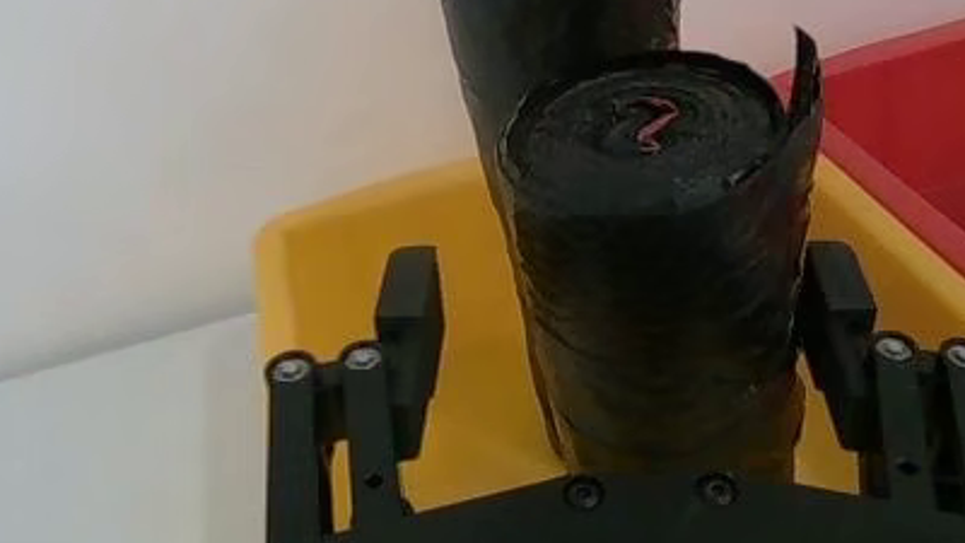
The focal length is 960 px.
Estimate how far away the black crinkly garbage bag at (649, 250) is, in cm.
14.6
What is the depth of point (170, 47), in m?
0.35
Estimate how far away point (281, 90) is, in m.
0.37
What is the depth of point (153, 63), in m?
0.35
